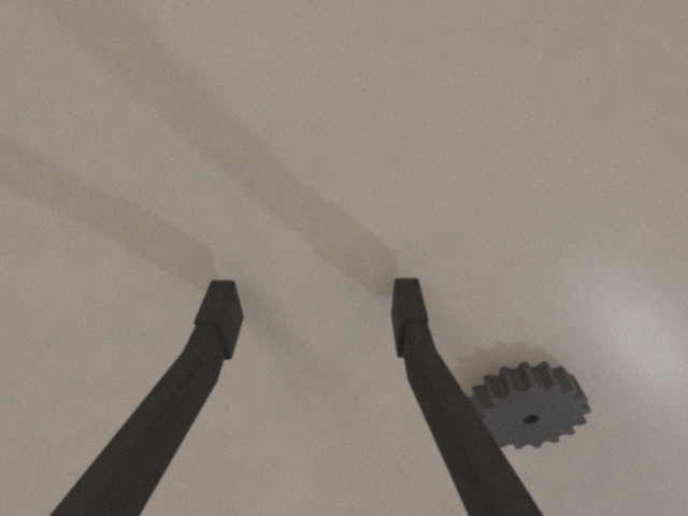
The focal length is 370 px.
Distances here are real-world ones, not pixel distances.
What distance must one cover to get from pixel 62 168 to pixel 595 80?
5.78 inches

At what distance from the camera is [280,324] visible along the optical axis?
142 mm

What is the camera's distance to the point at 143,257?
12.5 centimetres

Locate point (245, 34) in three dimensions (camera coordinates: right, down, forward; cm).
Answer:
(-2.3, -5.3, 8.8)

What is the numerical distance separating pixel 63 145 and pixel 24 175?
0.060 ft

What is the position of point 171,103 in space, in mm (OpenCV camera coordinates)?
(-46, -41, 97)

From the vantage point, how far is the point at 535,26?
8.6 cm

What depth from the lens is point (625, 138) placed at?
10.0 centimetres

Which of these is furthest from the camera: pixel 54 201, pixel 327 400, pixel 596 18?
pixel 327 400

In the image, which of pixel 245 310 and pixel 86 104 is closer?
pixel 86 104

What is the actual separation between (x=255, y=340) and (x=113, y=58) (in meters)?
0.10

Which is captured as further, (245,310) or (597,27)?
(245,310)

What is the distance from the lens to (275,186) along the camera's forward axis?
0.360 ft

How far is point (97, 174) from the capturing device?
0.11 meters

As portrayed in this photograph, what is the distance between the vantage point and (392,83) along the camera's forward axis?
0.306 ft

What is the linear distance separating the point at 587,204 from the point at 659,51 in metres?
0.04

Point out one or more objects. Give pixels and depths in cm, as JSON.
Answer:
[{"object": "gear", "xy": [533, 398], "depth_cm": 14.5}]

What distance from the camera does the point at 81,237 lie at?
12.1 centimetres
